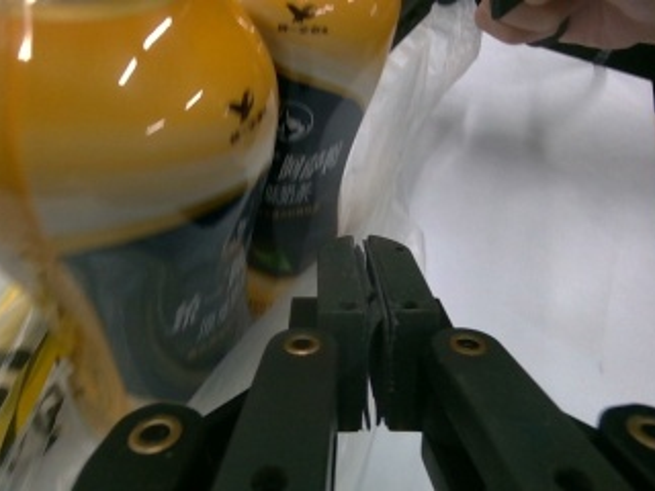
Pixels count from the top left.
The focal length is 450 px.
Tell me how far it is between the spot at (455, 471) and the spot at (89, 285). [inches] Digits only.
2.7
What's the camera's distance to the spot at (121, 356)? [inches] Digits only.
3.9
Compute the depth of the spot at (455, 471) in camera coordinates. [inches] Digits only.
2.5
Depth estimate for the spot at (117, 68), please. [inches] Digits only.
2.4
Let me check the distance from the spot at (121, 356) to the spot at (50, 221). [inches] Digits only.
1.8
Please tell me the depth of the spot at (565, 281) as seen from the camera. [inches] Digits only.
8.8
